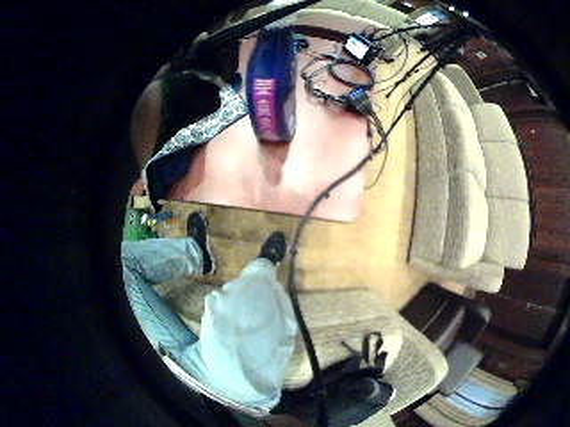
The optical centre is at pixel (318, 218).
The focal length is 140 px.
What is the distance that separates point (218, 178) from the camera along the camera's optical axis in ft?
0.80

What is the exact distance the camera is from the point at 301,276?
0.76 metres

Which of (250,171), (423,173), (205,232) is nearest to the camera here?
(250,171)

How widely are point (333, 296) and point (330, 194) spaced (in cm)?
66.2

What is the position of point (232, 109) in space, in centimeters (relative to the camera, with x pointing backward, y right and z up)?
(-22.0, -20.4, 25.8)

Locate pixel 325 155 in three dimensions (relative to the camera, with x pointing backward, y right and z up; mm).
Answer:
(-278, 14, 137)

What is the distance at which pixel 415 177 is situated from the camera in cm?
84.7

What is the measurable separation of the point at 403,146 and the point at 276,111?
1.06 m

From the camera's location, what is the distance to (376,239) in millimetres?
810

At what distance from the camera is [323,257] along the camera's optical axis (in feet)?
2.55

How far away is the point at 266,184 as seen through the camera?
0.864ft

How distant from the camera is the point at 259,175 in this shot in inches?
10.22

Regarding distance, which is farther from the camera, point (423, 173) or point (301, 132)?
point (423, 173)

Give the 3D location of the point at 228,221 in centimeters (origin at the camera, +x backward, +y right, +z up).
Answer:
(-67.1, -50.7, -1.9)

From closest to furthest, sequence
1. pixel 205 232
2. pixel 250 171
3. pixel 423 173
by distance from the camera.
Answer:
pixel 250 171
pixel 205 232
pixel 423 173

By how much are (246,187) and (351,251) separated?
2.278ft

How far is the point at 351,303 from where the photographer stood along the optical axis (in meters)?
0.63

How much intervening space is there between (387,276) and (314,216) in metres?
0.83

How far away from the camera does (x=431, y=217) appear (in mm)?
728

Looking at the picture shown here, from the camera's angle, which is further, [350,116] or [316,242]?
[316,242]

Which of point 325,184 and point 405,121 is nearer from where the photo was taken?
point 325,184

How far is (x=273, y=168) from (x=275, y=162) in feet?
0.04

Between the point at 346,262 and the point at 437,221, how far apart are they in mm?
653
